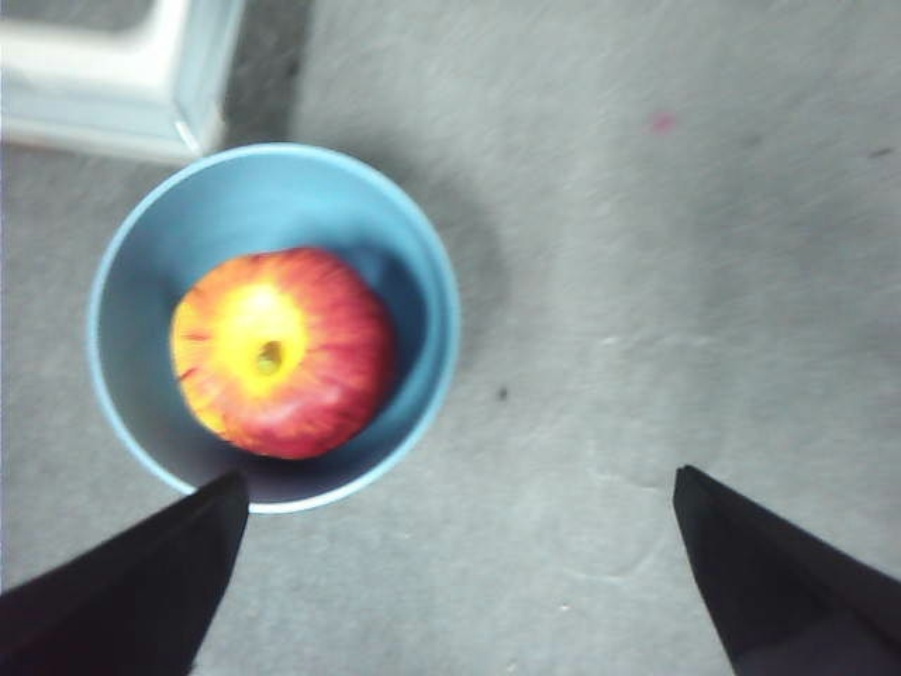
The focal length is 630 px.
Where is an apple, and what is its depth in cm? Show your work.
Pixel: (283, 338)
Edges: (175, 371), (393, 339)
Size in the image = √((393 - 175)² + (371 - 339)²) = 220 px
Physical size ≈ 6.9 cm
Depth = focal length · physical size / size in the image = 630 · 6.9 / 220 = 19.8 cm
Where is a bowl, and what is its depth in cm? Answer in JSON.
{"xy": [273, 196], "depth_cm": 23.9}
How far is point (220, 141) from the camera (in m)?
0.273
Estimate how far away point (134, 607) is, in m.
0.087
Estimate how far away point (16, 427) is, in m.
0.262
